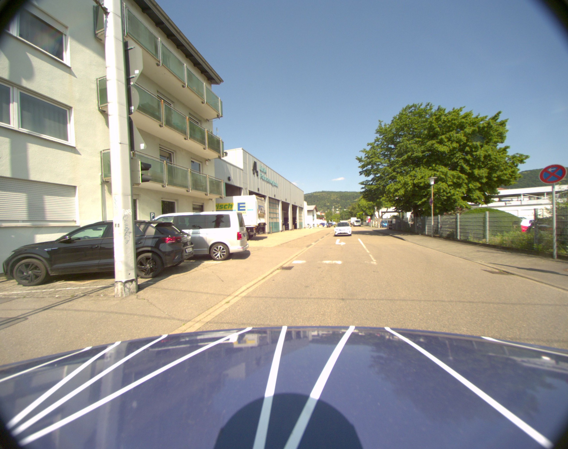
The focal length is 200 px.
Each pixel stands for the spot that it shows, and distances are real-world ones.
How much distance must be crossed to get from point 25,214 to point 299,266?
28.7ft

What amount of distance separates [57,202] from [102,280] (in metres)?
3.36

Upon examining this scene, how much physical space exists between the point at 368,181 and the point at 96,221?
21.3 meters

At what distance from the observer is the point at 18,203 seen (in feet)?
19.1

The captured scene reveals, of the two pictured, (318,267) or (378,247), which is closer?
(318,267)

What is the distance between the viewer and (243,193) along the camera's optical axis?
62.2 ft

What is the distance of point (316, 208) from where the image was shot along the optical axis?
6303 cm

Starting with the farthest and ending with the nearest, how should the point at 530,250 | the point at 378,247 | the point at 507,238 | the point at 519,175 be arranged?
the point at 519,175 → the point at 378,247 → the point at 507,238 → the point at 530,250

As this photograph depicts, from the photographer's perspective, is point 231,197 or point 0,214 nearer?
point 0,214

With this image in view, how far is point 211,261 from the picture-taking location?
8404 millimetres

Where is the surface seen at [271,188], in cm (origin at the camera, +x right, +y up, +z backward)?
(-176, 503, -2620)

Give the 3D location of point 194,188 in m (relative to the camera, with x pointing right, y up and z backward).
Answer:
(-4.92, 2.04, -10.78)

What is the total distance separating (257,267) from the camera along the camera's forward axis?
739 centimetres

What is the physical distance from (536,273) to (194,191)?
13.5m

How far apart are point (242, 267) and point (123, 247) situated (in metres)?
3.93

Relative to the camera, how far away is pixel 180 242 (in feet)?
19.0

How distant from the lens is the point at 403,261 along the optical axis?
8211 mm

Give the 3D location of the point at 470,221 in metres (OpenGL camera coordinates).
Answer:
(10.57, 0.30, -11.38)

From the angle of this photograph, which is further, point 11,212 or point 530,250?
point 530,250

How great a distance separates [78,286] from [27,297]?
825mm

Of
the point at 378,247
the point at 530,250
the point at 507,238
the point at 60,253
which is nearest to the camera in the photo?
the point at 60,253

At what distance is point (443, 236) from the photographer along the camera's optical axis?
14.0 meters

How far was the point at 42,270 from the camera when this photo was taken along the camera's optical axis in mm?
4780
